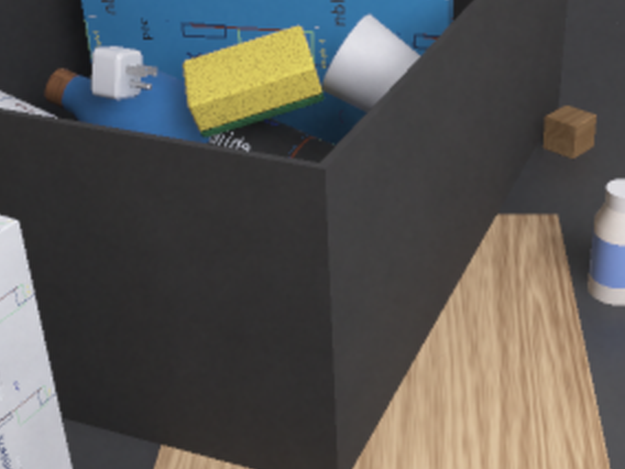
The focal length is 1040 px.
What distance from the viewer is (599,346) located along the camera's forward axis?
73.9 cm

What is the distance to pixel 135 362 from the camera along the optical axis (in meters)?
0.647

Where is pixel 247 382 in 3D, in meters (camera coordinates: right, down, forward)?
(-0.037, 0.086, 0.615)

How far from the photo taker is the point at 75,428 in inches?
27.47

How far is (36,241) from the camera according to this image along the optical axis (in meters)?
0.629

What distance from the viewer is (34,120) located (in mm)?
581

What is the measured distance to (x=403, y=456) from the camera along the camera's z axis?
0.653 metres

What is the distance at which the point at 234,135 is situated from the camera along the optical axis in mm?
789

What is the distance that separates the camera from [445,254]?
76.2 cm

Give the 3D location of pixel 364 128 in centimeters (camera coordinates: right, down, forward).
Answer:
(2.8, -5.7, 55.7)

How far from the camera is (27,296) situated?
548 millimetres
